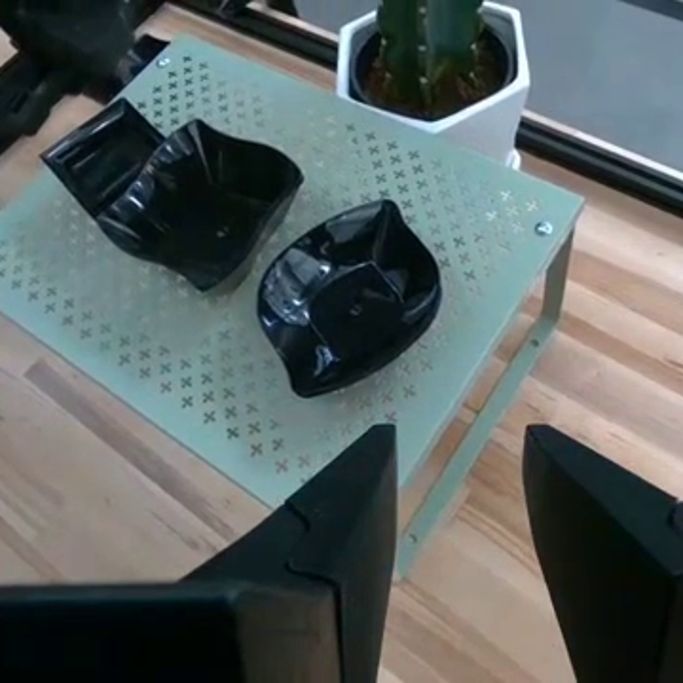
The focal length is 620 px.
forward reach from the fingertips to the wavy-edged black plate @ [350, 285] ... 20.0 centimeters
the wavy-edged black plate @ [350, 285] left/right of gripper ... left
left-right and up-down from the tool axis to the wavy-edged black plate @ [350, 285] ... left: 4.0 centimeters, down: 2.6 centimeters
